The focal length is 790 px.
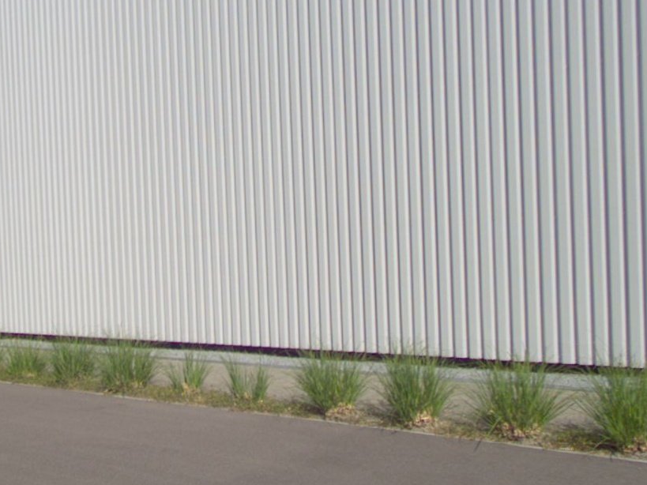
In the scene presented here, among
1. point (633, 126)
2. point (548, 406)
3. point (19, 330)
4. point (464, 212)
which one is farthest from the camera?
point (19, 330)

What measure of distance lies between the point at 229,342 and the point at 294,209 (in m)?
1.96

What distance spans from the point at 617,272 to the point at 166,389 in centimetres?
447

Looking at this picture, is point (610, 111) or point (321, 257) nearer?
point (610, 111)

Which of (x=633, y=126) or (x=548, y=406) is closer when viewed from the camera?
(x=548, y=406)

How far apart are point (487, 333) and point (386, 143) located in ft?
7.42

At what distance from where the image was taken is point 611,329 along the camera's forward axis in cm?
805

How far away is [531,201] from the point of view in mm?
8472

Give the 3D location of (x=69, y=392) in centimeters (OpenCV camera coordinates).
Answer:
(-276, 160, 826)

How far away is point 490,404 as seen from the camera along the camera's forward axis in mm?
6578

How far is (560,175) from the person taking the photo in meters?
8.28

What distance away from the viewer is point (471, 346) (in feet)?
28.6

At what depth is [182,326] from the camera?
10.7m

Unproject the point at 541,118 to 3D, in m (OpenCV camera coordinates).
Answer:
(2.06, -1.16, 8.36)

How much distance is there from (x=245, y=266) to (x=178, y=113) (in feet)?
7.61

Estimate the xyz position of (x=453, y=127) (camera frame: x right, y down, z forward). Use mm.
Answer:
(1294, -1161, 8753)

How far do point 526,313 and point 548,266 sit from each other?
499 mm

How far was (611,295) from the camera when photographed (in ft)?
26.4

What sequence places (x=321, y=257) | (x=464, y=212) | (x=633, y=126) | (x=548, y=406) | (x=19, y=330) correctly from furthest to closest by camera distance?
(x=19, y=330) > (x=321, y=257) > (x=464, y=212) > (x=633, y=126) > (x=548, y=406)

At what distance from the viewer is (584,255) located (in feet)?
26.8

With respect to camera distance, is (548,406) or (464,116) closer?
(548,406)

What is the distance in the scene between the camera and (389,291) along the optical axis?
9198 mm

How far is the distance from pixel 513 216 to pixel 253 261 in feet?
10.6
